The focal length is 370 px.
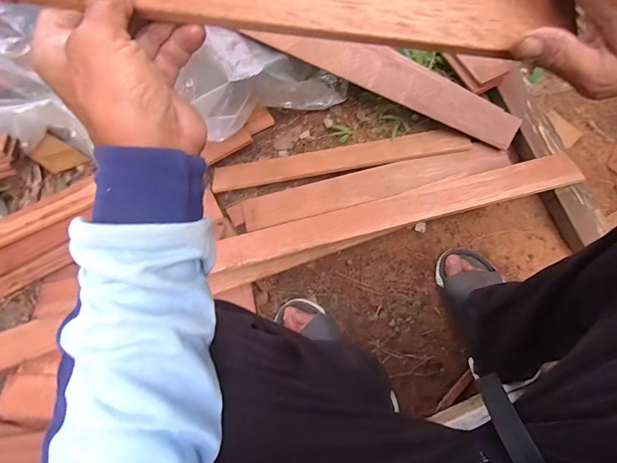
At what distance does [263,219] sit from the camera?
72.1 cm

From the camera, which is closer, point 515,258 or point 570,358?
point 570,358

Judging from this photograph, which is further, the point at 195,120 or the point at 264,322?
the point at 264,322

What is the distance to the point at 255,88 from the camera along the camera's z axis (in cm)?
67.3

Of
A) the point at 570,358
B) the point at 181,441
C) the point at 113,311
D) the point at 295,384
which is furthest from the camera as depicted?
the point at 570,358

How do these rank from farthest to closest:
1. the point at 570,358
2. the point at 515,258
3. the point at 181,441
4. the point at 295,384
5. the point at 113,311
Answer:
the point at 515,258 > the point at 570,358 > the point at 295,384 > the point at 181,441 > the point at 113,311

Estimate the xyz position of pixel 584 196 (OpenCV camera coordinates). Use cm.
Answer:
(49.3, -6.5, 63.4)

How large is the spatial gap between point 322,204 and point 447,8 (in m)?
0.504

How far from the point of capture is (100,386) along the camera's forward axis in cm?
19.3

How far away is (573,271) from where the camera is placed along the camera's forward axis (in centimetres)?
36.4

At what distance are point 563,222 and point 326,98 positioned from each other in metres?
0.519

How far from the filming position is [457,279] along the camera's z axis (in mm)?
605

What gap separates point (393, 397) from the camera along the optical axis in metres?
0.623

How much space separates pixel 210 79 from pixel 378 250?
0.492 m

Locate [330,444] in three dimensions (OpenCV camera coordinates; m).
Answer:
(0.019, 0.167, 0.303)

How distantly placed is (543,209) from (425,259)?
0.803ft

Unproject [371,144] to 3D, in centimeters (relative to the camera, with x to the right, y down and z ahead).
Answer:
(13.1, -18.3, 75.0)

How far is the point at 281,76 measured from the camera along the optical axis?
0.691 m

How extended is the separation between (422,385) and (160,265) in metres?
0.552

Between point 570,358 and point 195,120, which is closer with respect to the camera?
point 195,120

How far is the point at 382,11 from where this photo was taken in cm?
22.2

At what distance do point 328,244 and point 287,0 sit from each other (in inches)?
18.78

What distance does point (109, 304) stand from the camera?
0.191 m
